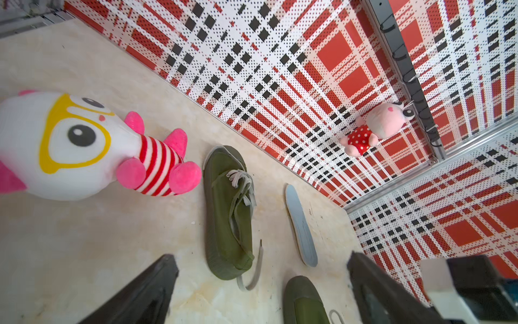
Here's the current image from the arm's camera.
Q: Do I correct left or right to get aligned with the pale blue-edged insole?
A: Right
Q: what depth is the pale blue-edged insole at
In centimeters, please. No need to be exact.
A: 49 centimetres
